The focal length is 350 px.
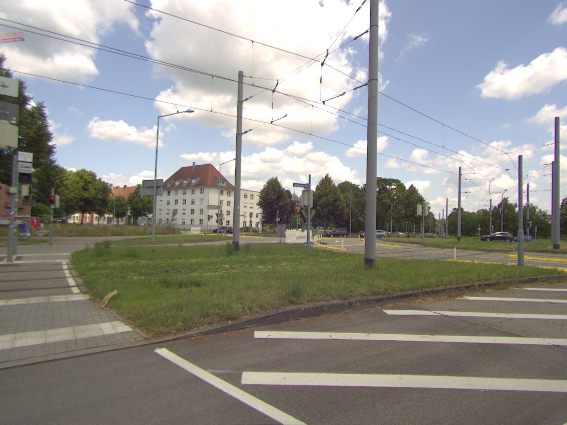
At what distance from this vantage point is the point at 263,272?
9438 millimetres

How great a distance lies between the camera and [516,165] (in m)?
11.4

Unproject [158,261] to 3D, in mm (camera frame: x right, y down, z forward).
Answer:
(-4078, 1532, 11226)

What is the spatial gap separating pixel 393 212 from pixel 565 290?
235 feet

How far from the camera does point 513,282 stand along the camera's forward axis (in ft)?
28.8

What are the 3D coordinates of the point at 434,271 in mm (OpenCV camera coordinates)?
(3699, 1399, 8656)

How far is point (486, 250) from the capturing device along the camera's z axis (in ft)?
67.6

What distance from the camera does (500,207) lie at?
267ft

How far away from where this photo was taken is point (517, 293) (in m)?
7.53

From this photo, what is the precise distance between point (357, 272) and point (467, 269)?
10.3ft

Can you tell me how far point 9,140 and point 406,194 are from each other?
78367 mm

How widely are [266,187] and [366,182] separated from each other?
211 feet

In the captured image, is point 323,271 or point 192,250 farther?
point 192,250

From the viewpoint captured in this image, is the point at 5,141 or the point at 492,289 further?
the point at 492,289

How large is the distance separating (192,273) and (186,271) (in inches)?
39.5

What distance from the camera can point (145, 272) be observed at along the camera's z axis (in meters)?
9.29

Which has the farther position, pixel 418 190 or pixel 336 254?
pixel 418 190

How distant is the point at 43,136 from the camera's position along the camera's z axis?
22.1 metres

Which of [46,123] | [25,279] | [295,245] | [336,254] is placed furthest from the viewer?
[46,123]

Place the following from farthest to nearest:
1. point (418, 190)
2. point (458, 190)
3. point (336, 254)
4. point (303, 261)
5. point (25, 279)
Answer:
point (418, 190) > point (458, 190) > point (336, 254) > point (303, 261) > point (25, 279)

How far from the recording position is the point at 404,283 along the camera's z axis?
707cm

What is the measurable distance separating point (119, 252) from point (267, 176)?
6267cm

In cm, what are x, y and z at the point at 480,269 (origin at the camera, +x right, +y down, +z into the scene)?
(524, 147, 949)
